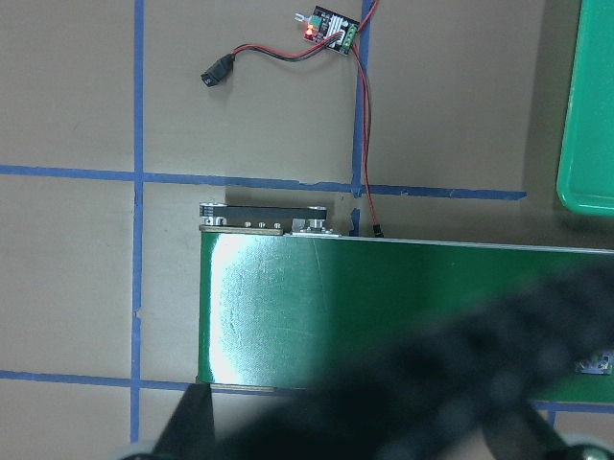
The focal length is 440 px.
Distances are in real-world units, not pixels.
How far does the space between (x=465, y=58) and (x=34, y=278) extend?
0.533 m

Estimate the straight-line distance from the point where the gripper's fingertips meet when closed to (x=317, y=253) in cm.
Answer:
26.2

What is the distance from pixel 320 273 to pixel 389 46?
251 millimetres

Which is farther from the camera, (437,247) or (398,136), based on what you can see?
(398,136)

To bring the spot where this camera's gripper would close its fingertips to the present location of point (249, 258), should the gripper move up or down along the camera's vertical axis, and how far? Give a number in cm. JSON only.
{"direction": "up", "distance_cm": 3.2}

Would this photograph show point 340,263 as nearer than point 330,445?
No

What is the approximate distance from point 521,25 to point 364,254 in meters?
0.296

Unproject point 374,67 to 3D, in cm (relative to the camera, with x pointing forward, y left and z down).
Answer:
(47.1, -6.9, -17.4)

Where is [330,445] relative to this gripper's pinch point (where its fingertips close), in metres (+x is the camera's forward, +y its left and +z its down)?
(-0.002, 0.005, 0.019)

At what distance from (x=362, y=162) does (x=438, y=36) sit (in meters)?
0.152

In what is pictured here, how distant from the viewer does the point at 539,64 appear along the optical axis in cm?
46.8

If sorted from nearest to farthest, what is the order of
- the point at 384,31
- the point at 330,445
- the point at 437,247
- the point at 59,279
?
the point at 330,445 → the point at 437,247 → the point at 384,31 → the point at 59,279

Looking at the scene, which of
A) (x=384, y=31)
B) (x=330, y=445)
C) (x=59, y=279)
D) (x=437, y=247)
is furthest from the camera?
(x=59, y=279)

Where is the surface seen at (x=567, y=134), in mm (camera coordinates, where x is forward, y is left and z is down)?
(455, -264, -100)

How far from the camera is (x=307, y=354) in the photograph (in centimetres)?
42.9

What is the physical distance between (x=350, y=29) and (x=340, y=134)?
0.349 ft

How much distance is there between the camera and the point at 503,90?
0.472m

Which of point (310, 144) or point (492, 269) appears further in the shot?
point (310, 144)

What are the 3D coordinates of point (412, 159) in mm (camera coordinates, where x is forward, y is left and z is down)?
(481, -111, -78)

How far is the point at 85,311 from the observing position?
50.7cm

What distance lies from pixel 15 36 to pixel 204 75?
21.3cm

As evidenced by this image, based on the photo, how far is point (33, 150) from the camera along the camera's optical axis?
0.487 m

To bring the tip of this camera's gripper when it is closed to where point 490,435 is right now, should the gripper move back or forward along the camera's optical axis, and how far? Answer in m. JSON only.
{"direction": "back", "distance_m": 0.023}

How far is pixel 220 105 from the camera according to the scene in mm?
478

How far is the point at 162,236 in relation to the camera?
0.495 m

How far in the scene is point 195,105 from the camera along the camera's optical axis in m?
0.478

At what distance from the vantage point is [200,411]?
0.132m
